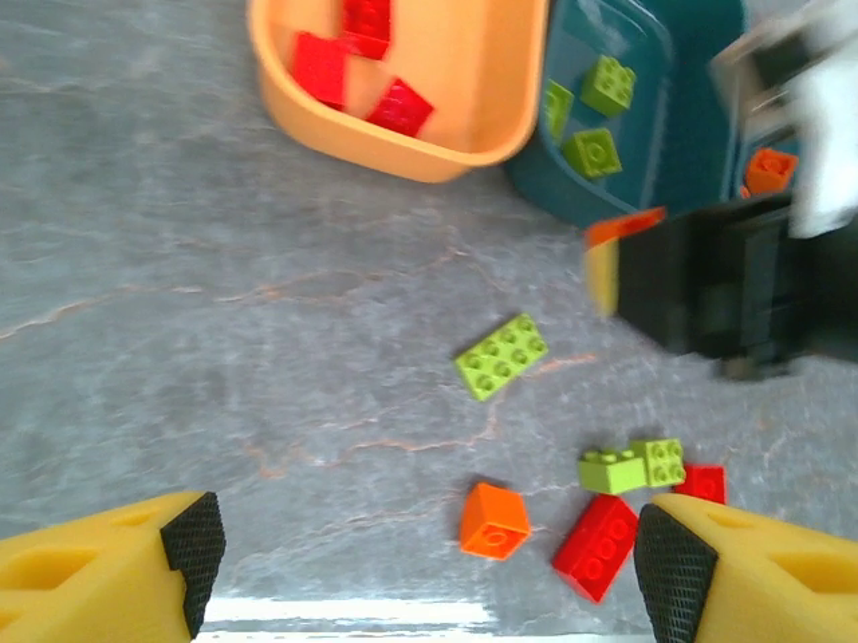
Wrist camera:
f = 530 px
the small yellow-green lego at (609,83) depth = 39.6 centimetres
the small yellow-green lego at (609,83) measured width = 3.8 centimetres
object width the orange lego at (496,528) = 4.1 centimetres
